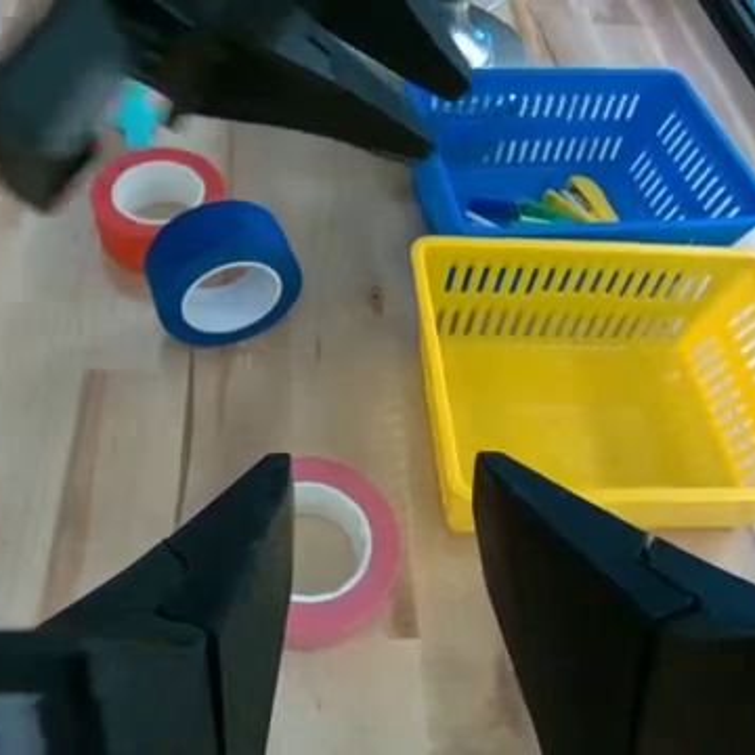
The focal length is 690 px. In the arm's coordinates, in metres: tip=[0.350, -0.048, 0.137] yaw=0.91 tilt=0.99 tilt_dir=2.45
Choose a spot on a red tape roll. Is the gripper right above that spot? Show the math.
Red tape roll: at (154, 177)
Spot straight below the gripper: (343, 691)
Error right in the picture ~ -0.092 m
Error up in the picture ~ 0.221 m
Picture right, in the arm's axes = (cos(yaw), sin(yaw)) = (cos(0.91), sin(0.91)) = (0.614, 0.790)
Picture up, in the arm's axes = (-sin(yaw), cos(yaw)) = (-0.790, 0.614)
Move = error right * picture right + error up * picture up = -0.092 * (0.614, 0.790) + 0.221 * (-0.790, 0.614) = (-0.231, 0.063) m
Goal = tip + move = (0.350, -0.048) + (-0.231, 0.063) = (0.119, 0.015) m
Length of the move = sqrt((-0.231)**2 + 0.063**2) = 0.239 m
Lined up (within 0.02 m)? 0.239 >= 0.02, so no
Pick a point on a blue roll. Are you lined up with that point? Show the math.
Blue roll: at (223, 240)
Spot straight below the gripper: (343, 691)
Error right in the picture ~ -0.048 m
Error up in the picture ~ 0.144 m
Picture right, in the arm's axes = (cos(yaw), sin(yaw)) = (cos(0.91), sin(0.91)) = (0.614, 0.790)
Picture up, in the arm's axes = (-sin(yaw), cos(yaw)) = (-0.790, 0.614)
Move = error right * picture right + error up * picture up = -0.048 * (0.614, 0.790) + 0.144 * (-0.790, 0.614) = (-0.143, 0.050) m
Goal = tip + move = (0.350, -0.048) + (-0.143, 0.050) = (0.207, 0.002) m
Length of the move = sqrt((-0.143)**2 + 0.050**2) = 0.151 m
Lined up (within 0.02 m)? 0.151 >= 0.02, so no
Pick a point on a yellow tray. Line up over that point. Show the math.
Yellow tray: at (619, 363)
Spot straight below the gripper: (343, 691)
Error right in the picture ~ 0.128 m
Error up in the picture ~ 0.140 m
Picture right, in the arm's axes = (cos(yaw), sin(yaw)) = (cos(0.91), sin(0.91)) = (0.614, 0.790)
Picture up, in the arm's axes = (-sin(yaw), cos(yaw)) = (-0.790, 0.614)
Move = error right * picture right + error up * picture up = 0.128 * (0.614, 0.790) + 0.140 * (-0.790, 0.614) = (-0.032, 0.187) m
Goal = tip + move = (0.350, -0.048) + (-0.032, 0.187) = (0.318, 0.139) m
Length of the move = sqrt((-0.032)**2 + 0.187**2) = 0.190 m
Lined up already (within 0.02 m)? 0.190 >= 0.02, so no
